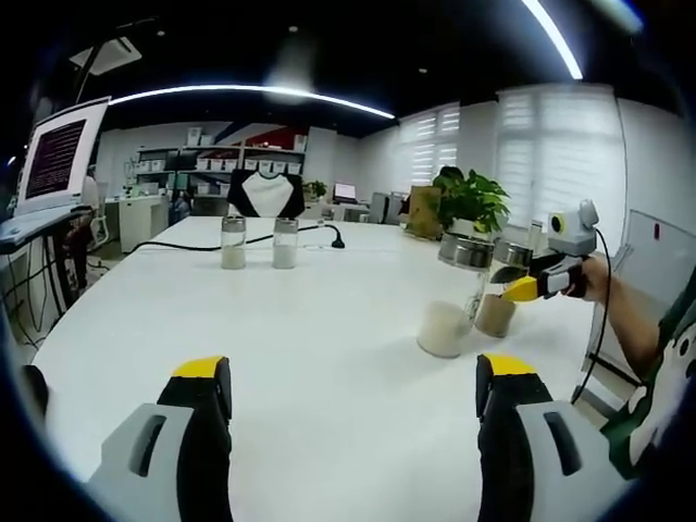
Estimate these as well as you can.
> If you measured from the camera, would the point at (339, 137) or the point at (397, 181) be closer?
I'd say the point at (397, 181).
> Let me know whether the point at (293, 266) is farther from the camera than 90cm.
No
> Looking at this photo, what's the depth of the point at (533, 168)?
It's 175cm away.
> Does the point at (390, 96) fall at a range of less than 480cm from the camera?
Yes
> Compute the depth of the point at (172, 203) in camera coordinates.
280cm.
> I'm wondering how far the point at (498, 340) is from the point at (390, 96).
Estimated: 421cm.
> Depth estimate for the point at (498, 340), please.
Roughly 24cm.
